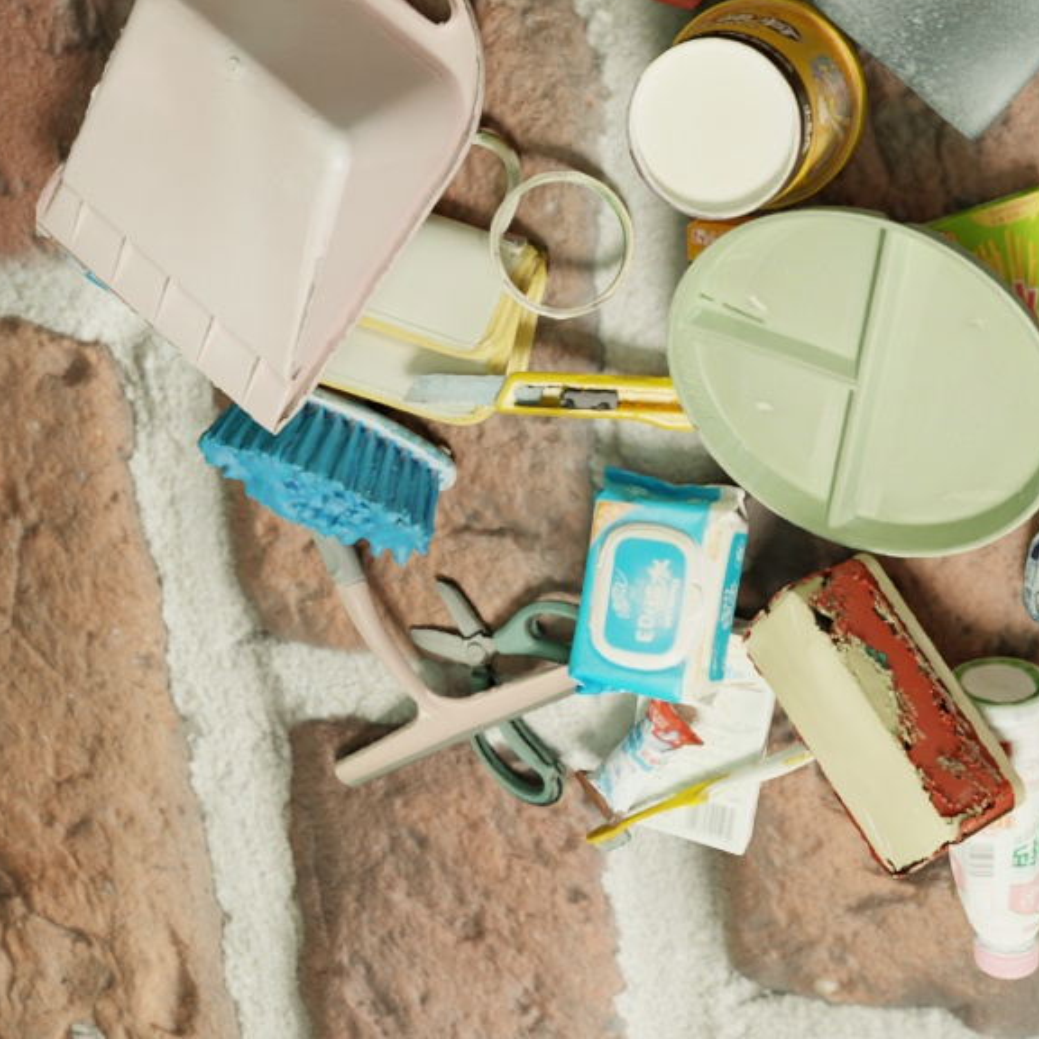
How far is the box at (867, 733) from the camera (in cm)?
94.6
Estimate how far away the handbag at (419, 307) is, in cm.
101.1
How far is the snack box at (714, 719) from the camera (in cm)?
105.8
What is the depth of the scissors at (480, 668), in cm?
109.7
